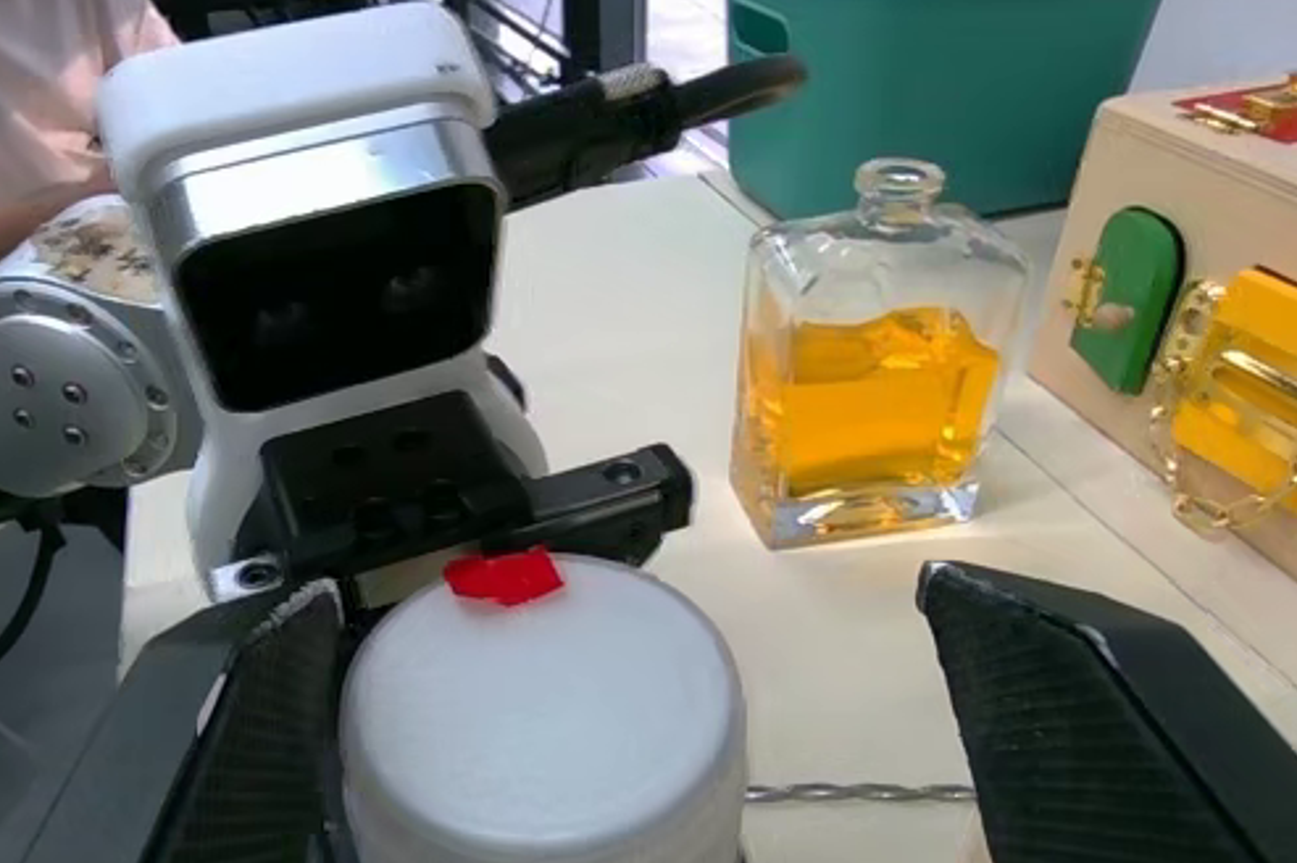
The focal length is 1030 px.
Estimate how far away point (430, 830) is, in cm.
9.2
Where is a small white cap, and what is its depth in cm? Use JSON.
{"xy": [543, 751], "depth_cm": 9.6}
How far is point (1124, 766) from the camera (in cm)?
6.9
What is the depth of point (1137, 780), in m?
0.068
